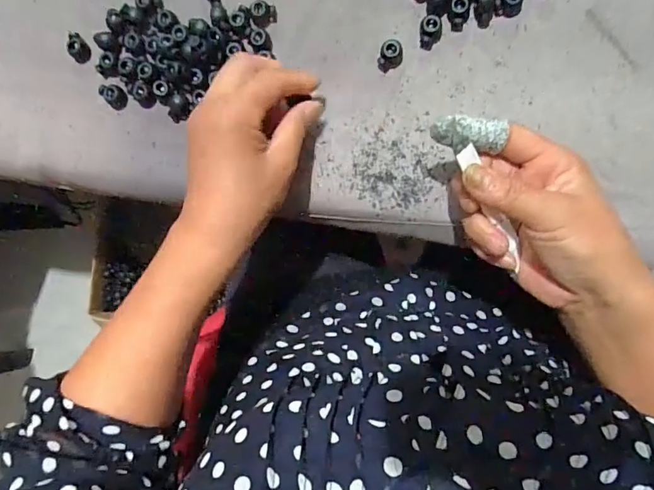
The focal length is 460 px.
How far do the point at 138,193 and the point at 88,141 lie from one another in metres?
0.059

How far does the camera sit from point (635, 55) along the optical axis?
1.057 feet

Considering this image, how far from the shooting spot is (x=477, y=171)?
26.4cm

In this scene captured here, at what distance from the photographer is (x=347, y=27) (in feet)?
1.142

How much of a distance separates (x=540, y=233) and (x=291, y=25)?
23.5 cm

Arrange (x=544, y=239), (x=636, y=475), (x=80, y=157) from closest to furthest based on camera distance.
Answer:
(x=636, y=475), (x=544, y=239), (x=80, y=157)

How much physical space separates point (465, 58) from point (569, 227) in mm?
153

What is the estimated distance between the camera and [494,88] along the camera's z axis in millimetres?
335

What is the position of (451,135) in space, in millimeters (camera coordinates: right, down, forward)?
(75, -66, 279)

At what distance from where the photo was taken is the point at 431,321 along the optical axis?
1.157ft

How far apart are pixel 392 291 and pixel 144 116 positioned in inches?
9.65

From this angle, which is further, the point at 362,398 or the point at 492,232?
the point at 492,232

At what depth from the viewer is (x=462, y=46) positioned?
1.104 feet

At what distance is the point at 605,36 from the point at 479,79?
8.9cm

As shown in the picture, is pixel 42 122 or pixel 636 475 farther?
pixel 42 122

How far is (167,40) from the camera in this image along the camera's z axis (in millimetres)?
350

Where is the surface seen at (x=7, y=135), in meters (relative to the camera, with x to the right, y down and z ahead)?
(-0.261, -0.089, 0.379)

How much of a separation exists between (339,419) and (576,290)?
0.519ft

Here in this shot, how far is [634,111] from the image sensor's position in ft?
1.062

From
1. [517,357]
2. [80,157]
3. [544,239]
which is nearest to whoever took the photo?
[544,239]

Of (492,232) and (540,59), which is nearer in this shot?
(492,232)

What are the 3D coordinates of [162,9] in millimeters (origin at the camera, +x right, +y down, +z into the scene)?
(-127, -182, 359)

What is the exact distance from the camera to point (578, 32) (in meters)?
0.328
